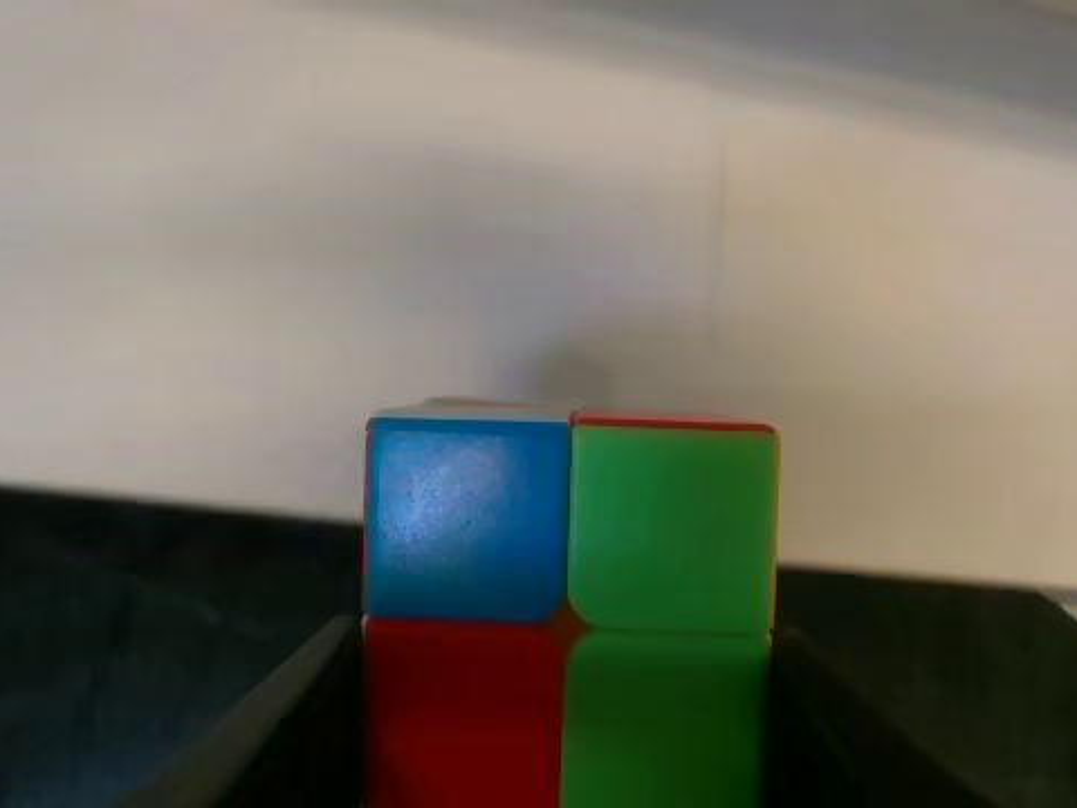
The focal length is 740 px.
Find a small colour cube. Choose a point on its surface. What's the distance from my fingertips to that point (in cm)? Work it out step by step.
Where the fingertips would meet: at (571, 630), depth: about 9.8 cm
Small colour cube: at (465, 681), depth: about 8.5 cm
Forward = object depth - fingertip depth = 8.5 - 9.8 = -1.3 cm
Right of the fingertips: about -1.2 cm
Down from the fingertips: about 0.2 cm
Straight-line distance = sqrt(forward^2 + right^2 + down^2) = sqrt((-1.3)^2 + (-1.2)^2 + 0.2^2) = 1.8 cm
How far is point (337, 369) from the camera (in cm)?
20.4
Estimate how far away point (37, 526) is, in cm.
23.2
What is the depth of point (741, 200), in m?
0.249
